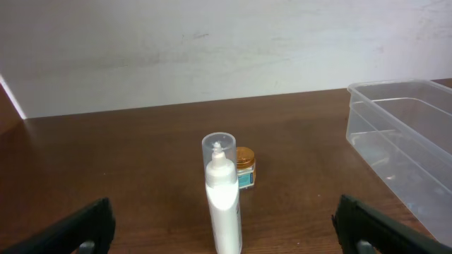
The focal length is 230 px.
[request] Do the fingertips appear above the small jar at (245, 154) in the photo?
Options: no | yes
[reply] no
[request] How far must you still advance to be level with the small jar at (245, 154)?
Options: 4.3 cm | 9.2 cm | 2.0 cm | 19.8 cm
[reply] 19.8 cm
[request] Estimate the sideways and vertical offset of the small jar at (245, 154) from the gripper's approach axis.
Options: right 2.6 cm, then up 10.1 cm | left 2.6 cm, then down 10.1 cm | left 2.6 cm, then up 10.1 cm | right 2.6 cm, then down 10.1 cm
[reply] right 2.6 cm, then down 10.1 cm
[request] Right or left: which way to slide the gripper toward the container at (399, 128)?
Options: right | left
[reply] right
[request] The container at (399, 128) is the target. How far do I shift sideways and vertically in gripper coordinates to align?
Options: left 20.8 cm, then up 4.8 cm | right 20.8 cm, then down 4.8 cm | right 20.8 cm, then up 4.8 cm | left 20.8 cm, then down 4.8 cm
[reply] right 20.8 cm, then down 4.8 cm
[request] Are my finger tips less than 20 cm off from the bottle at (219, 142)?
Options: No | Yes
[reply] Yes
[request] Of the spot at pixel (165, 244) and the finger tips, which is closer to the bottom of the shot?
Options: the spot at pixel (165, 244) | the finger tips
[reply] the spot at pixel (165, 244)
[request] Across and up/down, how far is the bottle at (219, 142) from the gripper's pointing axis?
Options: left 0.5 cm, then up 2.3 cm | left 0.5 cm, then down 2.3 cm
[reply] left 0.5 cm, then down 2.3 cm
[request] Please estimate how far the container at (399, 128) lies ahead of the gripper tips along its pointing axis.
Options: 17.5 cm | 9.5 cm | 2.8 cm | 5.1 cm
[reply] 17.5 cm
